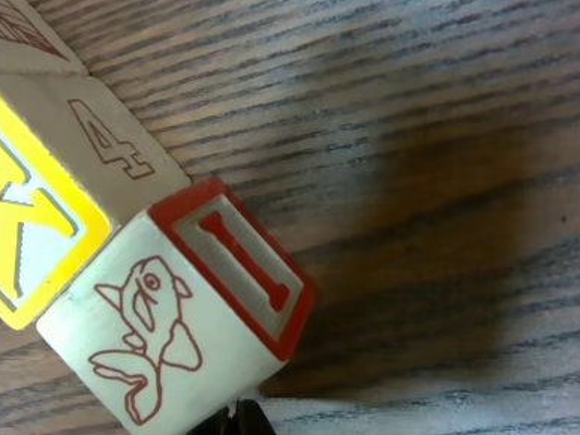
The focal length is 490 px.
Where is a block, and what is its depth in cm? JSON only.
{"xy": [171, 324], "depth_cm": 6.5}
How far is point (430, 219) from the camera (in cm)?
8.5
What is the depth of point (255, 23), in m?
0.085
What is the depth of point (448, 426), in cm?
9.5
